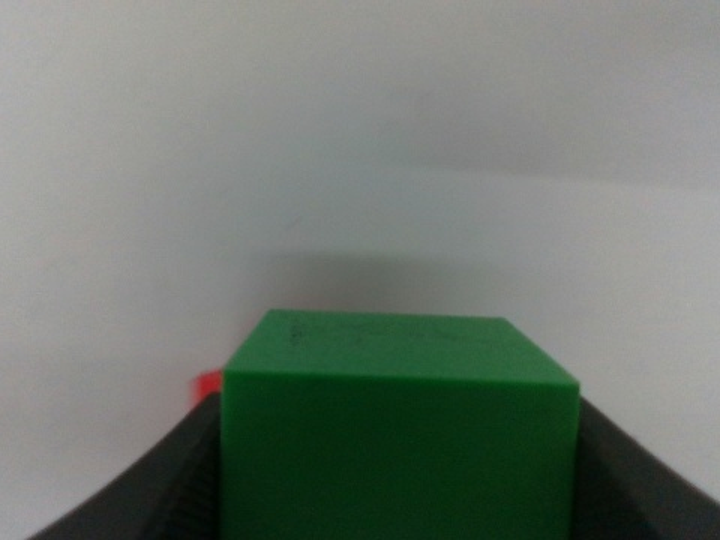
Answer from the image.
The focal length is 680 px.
Camera-to-surface at <540, 23> range? -> 27.3 cm
What depth would a depth sensor at the camera report for the green cube seen at <396, 428>? -> 10.0 cm
Camera-to-surface at <458, 243> range? -> 26.2 cm
Between the surface at <587, 468> and the surface at <618, 150>, what's closest to the camera? -> the surface at <587, 468>
Let me know the depth of the surface at <368, 264>. -> 26.0 cm
In the actual world, the green cube seen at <396, 428> is how far from the surface at <540, 23>? -> 22.1 cm
What distance separates the surface at <591, 183> from the camera? -> 26.6 cm
Looking at this photo, what's the depth of the surface at <579, 471>? -> 10.3 cm
